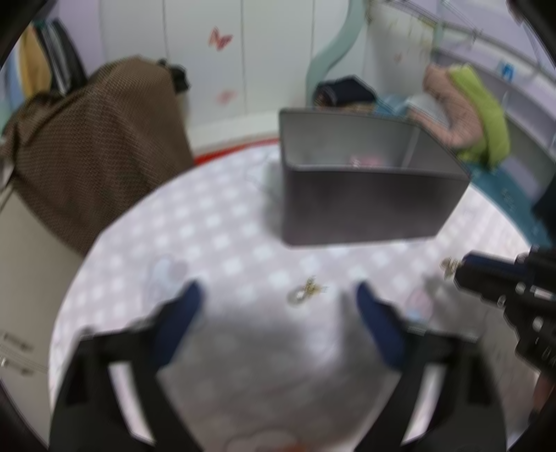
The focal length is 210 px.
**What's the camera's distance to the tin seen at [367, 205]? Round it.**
5 inches.

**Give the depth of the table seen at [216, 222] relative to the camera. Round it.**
7 inches.

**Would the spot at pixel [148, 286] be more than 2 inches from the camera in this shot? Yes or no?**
Yes.

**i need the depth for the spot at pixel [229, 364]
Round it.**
4 inches.

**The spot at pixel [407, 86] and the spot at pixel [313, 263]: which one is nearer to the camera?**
The spot at pixel [313, 263].

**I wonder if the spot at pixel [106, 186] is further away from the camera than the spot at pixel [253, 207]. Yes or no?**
Yes.

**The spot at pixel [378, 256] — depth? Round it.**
6 inches.

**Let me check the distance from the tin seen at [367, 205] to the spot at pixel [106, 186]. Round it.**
21 inches.

